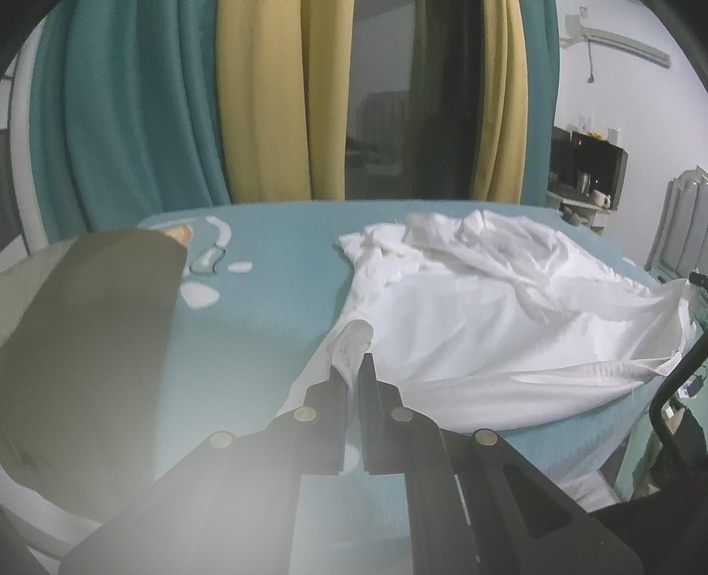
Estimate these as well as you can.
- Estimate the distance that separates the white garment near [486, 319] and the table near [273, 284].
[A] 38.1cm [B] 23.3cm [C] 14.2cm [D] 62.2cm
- [B] 23.3cm
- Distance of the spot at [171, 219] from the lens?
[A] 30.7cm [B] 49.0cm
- [B] 49.0cm
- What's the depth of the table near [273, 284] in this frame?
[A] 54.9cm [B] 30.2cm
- [B] 30.2cm
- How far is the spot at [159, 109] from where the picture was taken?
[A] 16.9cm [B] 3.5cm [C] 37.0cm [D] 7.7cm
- [C] 37.0cm
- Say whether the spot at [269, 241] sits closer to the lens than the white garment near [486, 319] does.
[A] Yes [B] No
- [B] No
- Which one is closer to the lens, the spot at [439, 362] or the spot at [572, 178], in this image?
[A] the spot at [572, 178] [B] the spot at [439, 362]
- [B] the spot at [439, 362]
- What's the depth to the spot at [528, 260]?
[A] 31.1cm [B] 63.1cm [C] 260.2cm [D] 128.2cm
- [A] 31.1cm
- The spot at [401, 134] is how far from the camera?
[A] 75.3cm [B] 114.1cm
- [B] 114.1cm
